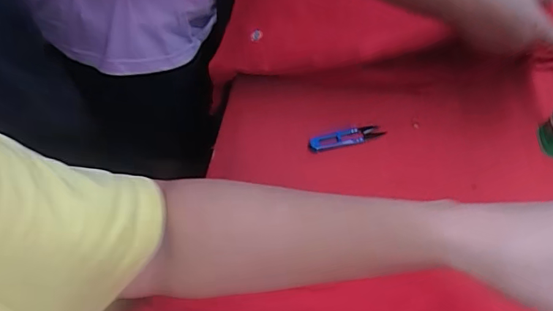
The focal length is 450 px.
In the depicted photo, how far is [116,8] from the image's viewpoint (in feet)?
2.057

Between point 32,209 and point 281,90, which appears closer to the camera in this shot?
point 32,209

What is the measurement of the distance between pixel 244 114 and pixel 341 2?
0.689 ft

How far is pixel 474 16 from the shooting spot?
458 millimetres

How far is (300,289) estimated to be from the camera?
0.407 metres

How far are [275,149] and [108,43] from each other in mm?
275

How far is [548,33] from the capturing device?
446 millimetres

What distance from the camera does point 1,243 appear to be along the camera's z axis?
0.204 m

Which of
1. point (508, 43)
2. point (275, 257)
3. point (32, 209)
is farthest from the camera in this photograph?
point (508, 43)

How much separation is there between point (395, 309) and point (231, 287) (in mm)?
169

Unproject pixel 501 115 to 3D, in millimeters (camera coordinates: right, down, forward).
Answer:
(325, -58, 619)

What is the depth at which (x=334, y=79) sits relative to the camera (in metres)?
0.599

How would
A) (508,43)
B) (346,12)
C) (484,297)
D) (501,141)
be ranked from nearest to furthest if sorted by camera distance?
(484,297)
(508,43)
(346,12)
(501,141)

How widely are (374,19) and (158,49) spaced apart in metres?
0.332

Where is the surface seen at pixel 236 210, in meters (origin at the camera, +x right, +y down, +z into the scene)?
(-0.025, 0.036, 0.296)

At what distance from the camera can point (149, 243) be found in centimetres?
28.1

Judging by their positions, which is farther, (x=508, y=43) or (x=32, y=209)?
(x=508, y=43)

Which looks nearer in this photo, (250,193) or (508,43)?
(250,193)

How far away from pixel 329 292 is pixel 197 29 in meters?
0.548

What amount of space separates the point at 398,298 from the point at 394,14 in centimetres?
34.1

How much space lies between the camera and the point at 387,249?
0.253 meters

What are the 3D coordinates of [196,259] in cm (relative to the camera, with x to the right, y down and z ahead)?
(-5.1, 6.8, 29.6)

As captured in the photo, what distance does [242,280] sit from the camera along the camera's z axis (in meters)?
0.298
